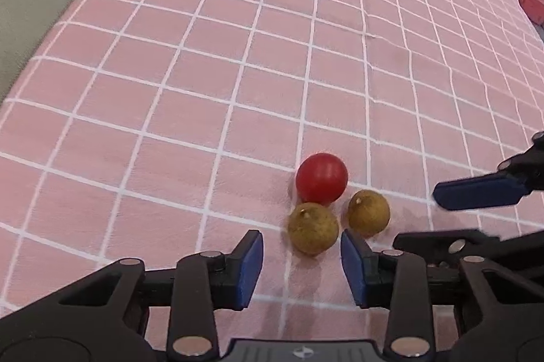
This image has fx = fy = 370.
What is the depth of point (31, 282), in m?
0.136
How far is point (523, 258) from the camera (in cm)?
11.0
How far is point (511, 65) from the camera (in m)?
0.401
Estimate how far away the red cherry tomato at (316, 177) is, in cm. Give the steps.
Real span ≈ 2.9 cm
Endpoints: (295, 174), (347, 183)
Apparent span = √((347 − 295)² + (183 − 174)²) = 53 px
Depth = focal length × real span / apparent span = 370 × 2.9 / 53 = 20.2 cm
